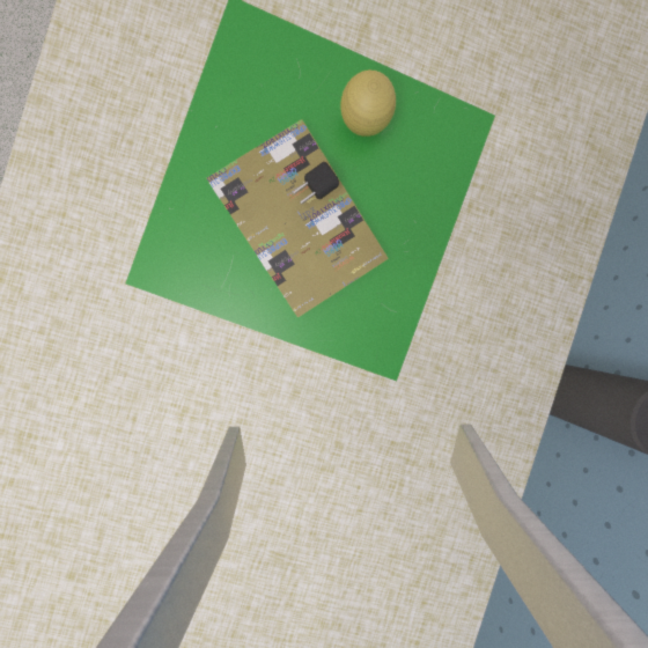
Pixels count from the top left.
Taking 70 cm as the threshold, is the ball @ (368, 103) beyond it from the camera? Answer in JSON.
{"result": false}

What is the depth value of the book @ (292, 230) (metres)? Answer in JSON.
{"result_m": 0.352}

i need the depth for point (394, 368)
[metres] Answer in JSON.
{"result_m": 0.378}

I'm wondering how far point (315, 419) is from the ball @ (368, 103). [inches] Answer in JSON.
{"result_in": 13.2}

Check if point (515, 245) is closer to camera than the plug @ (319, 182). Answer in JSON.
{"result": false}

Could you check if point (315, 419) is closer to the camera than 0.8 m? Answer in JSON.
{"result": true}

